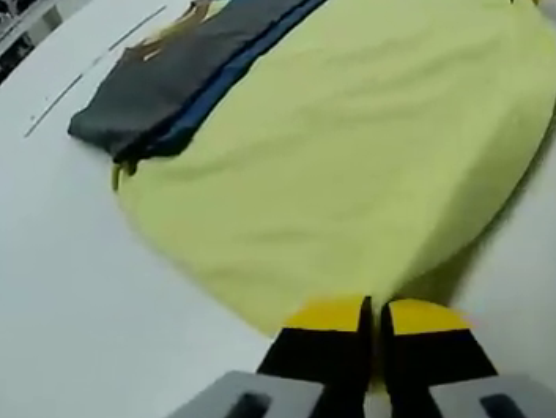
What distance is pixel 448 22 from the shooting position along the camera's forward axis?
221 mm

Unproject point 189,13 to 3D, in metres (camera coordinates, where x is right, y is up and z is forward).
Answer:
(-0.129, 0.237, 0.365)

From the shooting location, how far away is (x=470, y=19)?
0.711ft

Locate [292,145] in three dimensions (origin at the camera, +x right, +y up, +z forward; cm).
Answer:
(0.8, 3.7, 19.6)

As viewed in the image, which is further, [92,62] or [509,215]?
[92,62]

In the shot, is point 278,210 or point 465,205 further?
point 278,210

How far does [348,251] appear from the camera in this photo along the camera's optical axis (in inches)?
5.85

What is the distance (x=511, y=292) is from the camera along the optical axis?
11.8cm

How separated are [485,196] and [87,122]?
1.132 ft

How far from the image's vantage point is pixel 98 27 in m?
0.51

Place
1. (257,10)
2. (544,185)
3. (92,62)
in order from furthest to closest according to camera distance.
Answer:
(92,62), (257,10), (544,185)

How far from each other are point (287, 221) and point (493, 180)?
105 mm

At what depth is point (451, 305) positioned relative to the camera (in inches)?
4.94

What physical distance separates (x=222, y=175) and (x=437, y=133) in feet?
0.42

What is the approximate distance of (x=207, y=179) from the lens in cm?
20.3

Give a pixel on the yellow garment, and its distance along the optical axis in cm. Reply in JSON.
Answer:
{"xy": [356, 149], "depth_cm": 18.1}

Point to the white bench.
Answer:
(25, 306)

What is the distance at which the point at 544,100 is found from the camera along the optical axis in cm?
14.8

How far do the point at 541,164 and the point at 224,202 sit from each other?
18.2 centimetres
